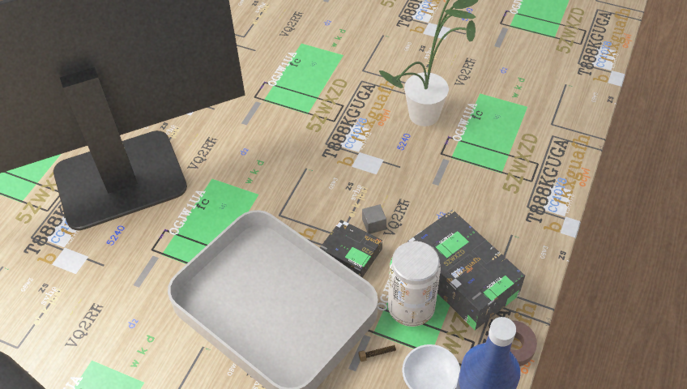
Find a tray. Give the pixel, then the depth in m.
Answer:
[274,302], 1.303 m

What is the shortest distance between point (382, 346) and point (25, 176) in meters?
0.743

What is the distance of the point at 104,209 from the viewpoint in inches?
55.74

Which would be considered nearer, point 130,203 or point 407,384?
point 407,384

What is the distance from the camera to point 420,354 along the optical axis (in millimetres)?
1233

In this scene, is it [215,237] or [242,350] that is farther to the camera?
[215,237]

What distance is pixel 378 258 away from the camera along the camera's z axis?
135.3 cm

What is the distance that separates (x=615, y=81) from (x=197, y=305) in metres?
0.932

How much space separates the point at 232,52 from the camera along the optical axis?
1.342 m

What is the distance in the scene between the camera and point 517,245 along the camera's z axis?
136.4 centimetres

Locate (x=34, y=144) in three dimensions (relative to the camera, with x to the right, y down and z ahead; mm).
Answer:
(-512, -83, 1317)

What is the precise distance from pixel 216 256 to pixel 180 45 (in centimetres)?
35.8

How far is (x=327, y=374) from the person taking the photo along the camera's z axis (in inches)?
48.21

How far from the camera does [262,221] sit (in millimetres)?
1386

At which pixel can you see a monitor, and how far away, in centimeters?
[109,93], 130.1 centimeters

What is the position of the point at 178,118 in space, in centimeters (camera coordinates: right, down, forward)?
(-32.3, -14.8, 155.7)

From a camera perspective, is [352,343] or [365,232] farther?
[365,232]

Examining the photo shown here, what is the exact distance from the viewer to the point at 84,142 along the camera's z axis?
1.358 meters

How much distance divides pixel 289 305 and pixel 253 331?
7.4 centimetres
